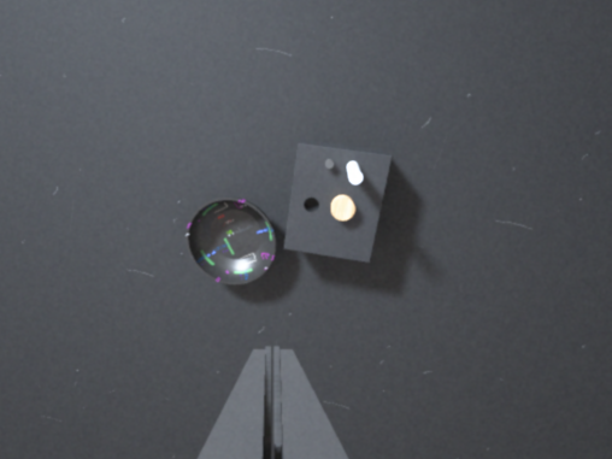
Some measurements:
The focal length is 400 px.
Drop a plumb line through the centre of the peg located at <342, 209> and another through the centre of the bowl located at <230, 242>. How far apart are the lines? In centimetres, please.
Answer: 10.7
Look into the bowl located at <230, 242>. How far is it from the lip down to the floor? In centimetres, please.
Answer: 2.1
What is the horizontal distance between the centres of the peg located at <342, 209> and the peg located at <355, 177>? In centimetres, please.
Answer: 3.3
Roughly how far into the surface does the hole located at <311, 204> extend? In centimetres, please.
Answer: 1.7
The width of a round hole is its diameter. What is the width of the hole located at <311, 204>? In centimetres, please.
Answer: 1.3
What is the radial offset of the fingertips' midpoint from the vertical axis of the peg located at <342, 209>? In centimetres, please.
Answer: 2.5
